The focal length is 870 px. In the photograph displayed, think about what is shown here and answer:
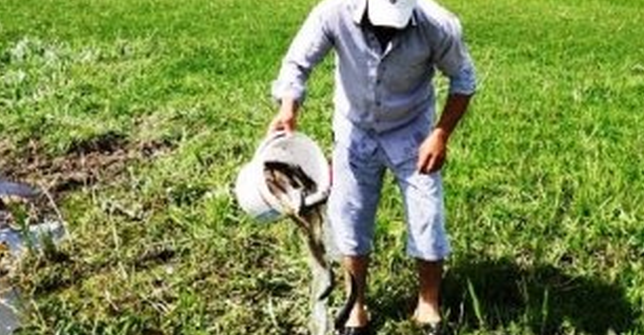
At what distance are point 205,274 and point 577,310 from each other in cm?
222

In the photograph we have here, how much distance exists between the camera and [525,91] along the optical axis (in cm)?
890

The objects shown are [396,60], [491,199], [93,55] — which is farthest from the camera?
[93,55]

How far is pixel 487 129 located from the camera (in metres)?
7.46

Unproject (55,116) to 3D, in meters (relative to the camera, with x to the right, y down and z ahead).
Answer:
(-2.54, -0.48, 8.44)

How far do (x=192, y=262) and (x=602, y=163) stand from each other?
312 centimetres

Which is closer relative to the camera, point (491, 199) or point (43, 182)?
point (491, 199)

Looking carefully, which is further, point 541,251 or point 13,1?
point 13,1

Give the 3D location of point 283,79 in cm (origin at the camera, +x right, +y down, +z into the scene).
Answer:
(-18, -41, 413)

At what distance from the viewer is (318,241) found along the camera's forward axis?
420 cm

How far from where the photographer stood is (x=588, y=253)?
5.21 meters

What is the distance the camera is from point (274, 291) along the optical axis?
5087mm

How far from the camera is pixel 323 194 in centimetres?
392

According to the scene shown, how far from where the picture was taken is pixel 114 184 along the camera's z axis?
6.83 meters

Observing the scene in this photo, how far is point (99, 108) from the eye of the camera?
886cm

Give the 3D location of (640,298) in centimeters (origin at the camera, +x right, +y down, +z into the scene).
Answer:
(172, 70, 455)

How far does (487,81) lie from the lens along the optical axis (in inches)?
372

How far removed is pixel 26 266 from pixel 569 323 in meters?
3.28

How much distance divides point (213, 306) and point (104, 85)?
539 centimetres

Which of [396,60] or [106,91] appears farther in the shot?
[106,91]

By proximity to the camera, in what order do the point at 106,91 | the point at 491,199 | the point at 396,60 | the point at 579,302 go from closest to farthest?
the point at 396,60 < the point at 579,302 < the point at 491,199 < the point at 106,91

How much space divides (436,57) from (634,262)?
2038mm

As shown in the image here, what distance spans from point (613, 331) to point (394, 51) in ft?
6.19
